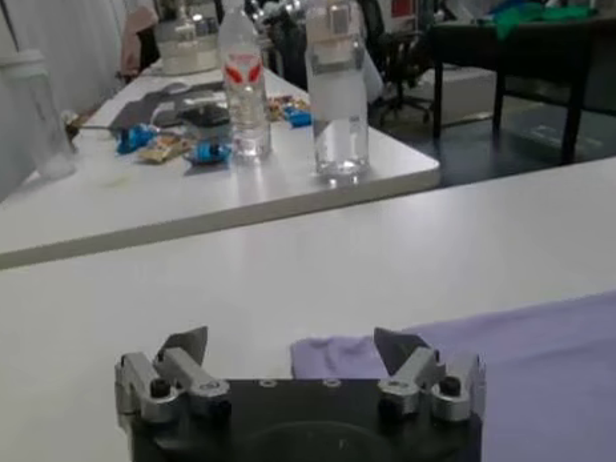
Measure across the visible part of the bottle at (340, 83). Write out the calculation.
Actual size ≈ 6.3 cm
Opposite edges: (309, 86), (364, 81)
Apparent size = sqrt((364 - 309)^2 + (86 - 81)^2) = 55 px
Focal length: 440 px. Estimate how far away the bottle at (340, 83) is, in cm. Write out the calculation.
Distance from the camera = focal length * actual size / apparent size = 440 * 6.3 / 55 = 50.4 cm
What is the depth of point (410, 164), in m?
0.54
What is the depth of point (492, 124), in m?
3.19
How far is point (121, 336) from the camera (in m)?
0.32
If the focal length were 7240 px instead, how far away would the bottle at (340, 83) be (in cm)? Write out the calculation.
Distance from the camera = focal length * actual size / apparent size = 7240 * 6.3 / 55 = 829.3 cm
